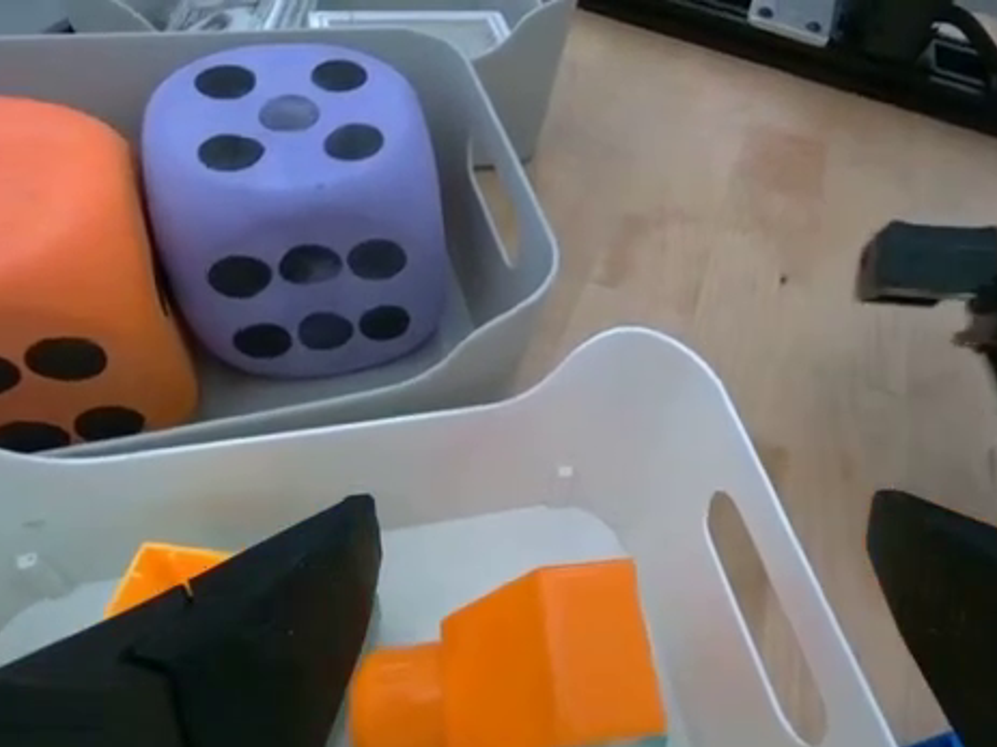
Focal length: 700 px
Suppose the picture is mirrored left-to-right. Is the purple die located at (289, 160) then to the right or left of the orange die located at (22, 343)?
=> Left.
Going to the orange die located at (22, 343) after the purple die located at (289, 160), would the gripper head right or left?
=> Left.
